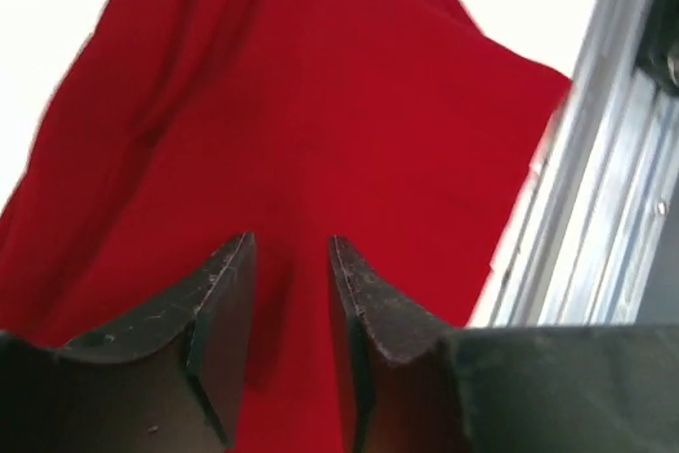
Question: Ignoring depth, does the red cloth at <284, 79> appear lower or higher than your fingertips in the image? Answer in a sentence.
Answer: The red cloth at <284, 79> is higher in the image.

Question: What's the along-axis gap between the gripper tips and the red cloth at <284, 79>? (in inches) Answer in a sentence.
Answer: In the pointing direction, the distance still to close between the jaws and the red cloth at <284, 79> is 2.5 in.

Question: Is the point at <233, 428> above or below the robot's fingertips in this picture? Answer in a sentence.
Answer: In the picture, the point at <233, 428> is below the robot's fingertips.

